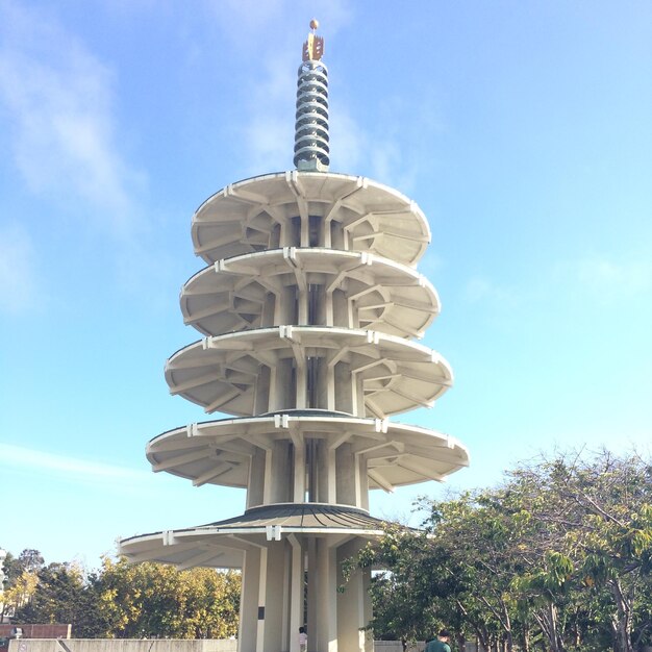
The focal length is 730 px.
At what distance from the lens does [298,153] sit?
4388 centimetres

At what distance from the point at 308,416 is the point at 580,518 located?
515 inches

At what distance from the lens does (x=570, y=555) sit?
1903 cm

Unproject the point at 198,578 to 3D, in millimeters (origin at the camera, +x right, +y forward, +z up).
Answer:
(-11807, 67250, -23373)

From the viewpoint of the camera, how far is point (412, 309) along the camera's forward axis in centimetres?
4109

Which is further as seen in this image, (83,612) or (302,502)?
(83,612)

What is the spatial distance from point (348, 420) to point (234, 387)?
11432 mm

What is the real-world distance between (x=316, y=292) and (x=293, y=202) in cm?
491

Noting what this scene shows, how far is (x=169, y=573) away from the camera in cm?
6606

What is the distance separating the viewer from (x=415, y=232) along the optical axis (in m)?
41.2

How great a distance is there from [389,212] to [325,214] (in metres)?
3.45

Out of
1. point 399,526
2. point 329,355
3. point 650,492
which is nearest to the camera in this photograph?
point 650,492

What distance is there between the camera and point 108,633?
65125 mm

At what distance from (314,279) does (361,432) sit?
9.37 metres

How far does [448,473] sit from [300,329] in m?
13.6

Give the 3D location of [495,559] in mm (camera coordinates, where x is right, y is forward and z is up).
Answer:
(5833, 25047, -8059)

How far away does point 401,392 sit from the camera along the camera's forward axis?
138 ft

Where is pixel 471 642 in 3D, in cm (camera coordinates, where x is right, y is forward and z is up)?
(938, 4691, -2040)

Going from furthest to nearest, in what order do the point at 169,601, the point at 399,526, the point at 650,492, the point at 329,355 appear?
the point at 169,601 → the point at 329,355 → the point at 399,526 → the point at 650,492

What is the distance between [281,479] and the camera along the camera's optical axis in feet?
112

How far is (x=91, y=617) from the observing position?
70938 millimetres

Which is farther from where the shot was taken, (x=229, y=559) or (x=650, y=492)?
(x=229, y=559)

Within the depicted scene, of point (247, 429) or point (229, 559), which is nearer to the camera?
point (247, 429)
